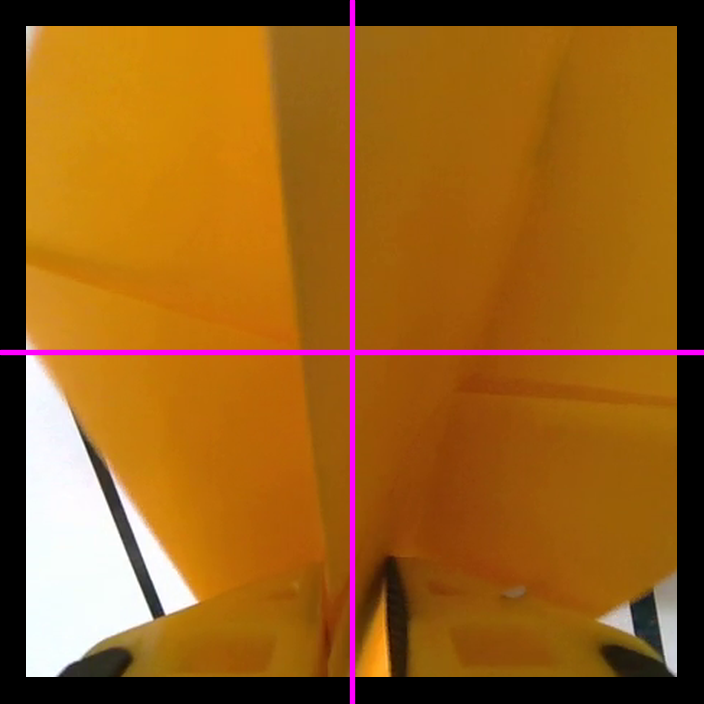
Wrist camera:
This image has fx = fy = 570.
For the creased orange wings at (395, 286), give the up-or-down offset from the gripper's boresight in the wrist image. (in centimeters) Move 4.9 cm up.
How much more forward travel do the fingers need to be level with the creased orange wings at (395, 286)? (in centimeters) Around 0.7 cm to go.
